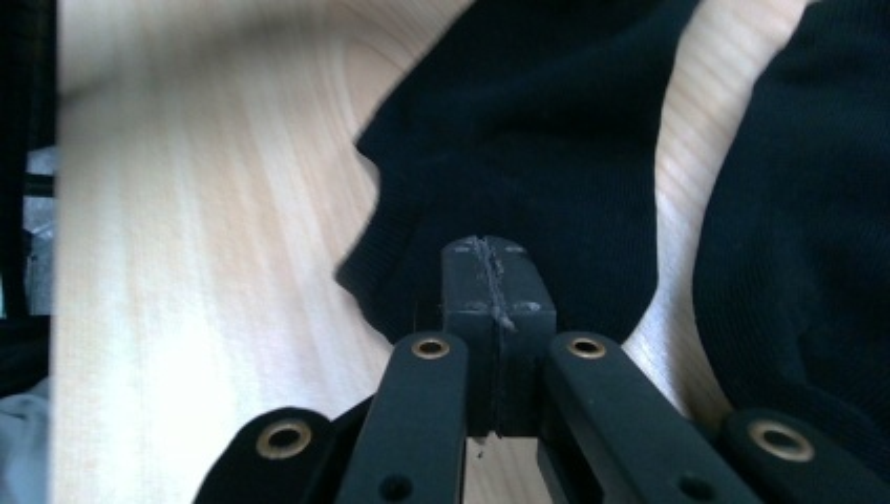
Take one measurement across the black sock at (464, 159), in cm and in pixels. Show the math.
Actual span ≈ 8.9 cm
Opposite edges: (360, 145), (653, 185)
Span in the image = √((653 - 360)² + (185 - 145)²) = 296 px
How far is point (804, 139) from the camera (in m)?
0.116
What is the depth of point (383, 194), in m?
0.130
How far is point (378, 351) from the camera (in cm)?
11.3
